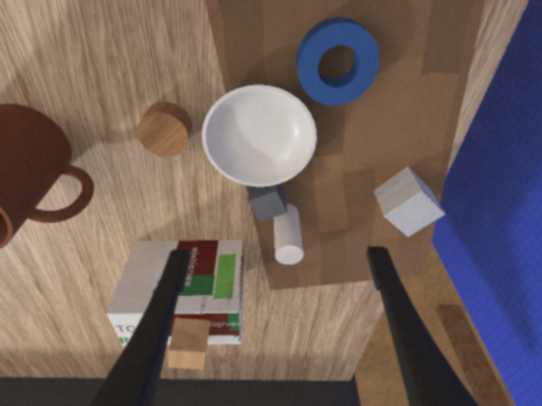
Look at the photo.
<question>How far is the cube at (267,201) from me, looking through this camera?
(1) 5.1 centimetres
(2) 17.9 centimetres
(3) 9.5 centimetres
(4) 33.8 centimetres</question>
<answer>4</answer>
<question>What's the straight distance from the bowl at (258,135) over to the mug at (34,169)?
(1) 8.7 centimetres
(2) 18.5 centimetres</question>
<answer>2</answer>
<question>I'm trying to figure out if the bowl at (258,135) or the point at (303,23) is closer to the camera. Which?
(1) the point at (303,23)
(2) the bowl at (258,135)</question>
<answer>1</answer>
